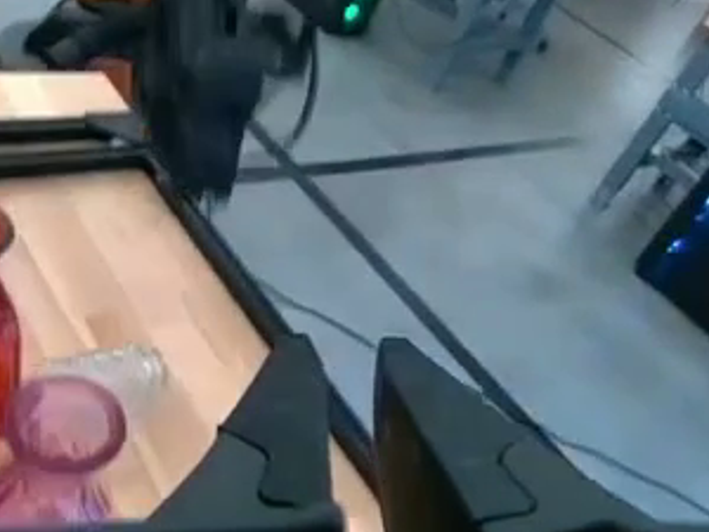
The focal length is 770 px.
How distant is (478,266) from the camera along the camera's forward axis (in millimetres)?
2543

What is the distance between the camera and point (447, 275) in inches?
95.39

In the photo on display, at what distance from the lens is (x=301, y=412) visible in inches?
3.13

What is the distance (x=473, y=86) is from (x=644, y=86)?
4.718 feet

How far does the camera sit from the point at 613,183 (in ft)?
10.345

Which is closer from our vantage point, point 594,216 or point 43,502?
point 43,502

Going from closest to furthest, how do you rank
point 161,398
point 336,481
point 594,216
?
point 336,481 < point 161,398 < point 594,216

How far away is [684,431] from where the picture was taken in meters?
2.319

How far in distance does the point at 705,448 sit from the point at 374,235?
1.124 m

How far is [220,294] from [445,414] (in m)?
0.638

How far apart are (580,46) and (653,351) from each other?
272.1cm

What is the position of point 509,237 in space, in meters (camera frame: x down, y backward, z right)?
(-0.100, -2.748, 0.531)

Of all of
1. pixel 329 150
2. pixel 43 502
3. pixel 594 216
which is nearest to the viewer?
pixel 43 502

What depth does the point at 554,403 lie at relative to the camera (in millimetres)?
2173

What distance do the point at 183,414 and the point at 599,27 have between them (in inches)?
206.83

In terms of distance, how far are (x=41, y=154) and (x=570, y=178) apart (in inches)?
112.41

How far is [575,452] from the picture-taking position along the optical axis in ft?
6.736

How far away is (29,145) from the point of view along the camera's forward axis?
0.741 m

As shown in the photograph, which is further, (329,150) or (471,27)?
(471,27)

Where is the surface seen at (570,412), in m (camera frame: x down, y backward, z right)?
(0.401, -2.175, 0.584)

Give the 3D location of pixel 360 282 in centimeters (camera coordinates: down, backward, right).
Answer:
(4.7, -222.4, 1.1)

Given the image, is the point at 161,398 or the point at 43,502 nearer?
the point at 43,502

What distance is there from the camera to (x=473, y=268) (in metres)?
2.518
